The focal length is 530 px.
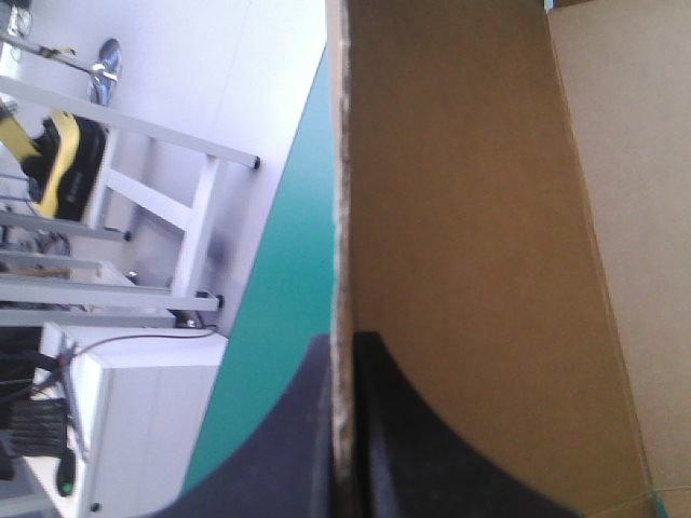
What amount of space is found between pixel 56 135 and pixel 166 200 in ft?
4.04

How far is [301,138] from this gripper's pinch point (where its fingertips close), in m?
0.49

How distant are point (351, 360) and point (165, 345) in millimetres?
1553

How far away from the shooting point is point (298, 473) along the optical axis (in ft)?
0.22

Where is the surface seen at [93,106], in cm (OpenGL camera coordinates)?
(-67.5, 34.4, -146.7)

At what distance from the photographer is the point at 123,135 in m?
2.63

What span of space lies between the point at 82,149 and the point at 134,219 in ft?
1.65

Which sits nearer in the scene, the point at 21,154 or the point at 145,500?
the point at 145,500

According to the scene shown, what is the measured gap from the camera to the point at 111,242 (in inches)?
103.54

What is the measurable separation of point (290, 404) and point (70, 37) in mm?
3979

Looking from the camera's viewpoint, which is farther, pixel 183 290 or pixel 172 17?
pixel 172 17

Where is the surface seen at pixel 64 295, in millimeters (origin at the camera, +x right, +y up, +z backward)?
(-798, -181, -1553)

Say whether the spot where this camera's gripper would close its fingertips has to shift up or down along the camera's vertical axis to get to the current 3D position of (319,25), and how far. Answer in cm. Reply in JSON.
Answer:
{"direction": "up", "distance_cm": 71.1}

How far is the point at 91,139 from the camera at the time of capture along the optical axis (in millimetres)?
2682

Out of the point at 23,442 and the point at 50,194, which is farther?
the point at 50,194

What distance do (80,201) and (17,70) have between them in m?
2.13

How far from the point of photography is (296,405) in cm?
8.6

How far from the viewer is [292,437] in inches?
3.03

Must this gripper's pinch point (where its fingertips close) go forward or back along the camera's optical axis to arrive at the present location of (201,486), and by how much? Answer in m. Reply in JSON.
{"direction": "back", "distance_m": 0.055}

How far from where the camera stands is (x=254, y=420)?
22.62 inches

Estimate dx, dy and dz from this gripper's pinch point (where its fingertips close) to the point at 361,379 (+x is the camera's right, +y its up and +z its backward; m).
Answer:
(0.002, 0.005, 0.024)

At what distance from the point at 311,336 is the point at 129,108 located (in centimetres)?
251.1

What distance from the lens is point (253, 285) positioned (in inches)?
24.02

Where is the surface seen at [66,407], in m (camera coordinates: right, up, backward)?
(-0.649, -0.414, -1.274)

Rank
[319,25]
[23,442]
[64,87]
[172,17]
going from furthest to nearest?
[64,87] > [172,17] > [319,25] > [23,442]

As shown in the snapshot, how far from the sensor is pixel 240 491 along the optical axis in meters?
0.06

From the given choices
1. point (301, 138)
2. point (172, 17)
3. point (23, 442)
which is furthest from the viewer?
point (172, 17)
